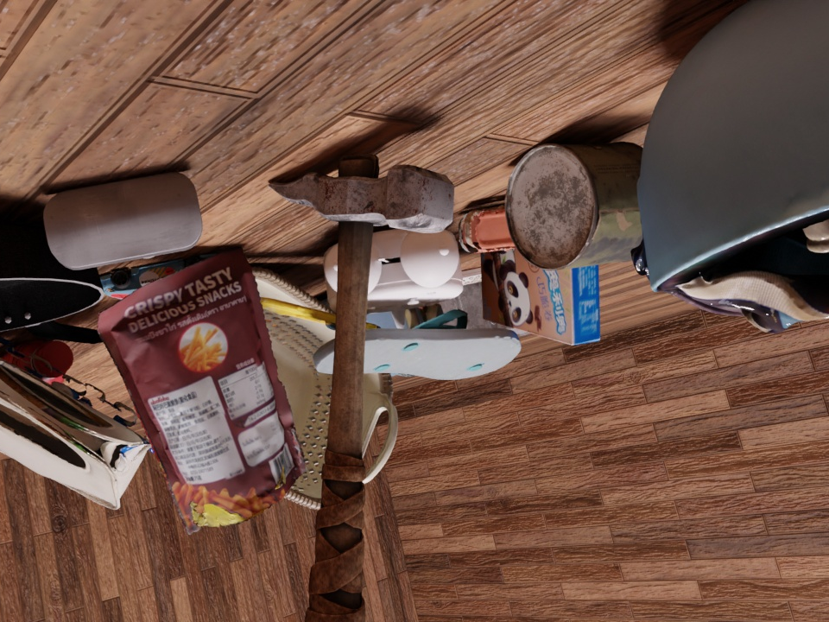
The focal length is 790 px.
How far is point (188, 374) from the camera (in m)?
0.608
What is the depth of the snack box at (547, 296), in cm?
76.8
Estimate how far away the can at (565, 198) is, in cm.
57.8
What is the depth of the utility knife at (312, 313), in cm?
73.1
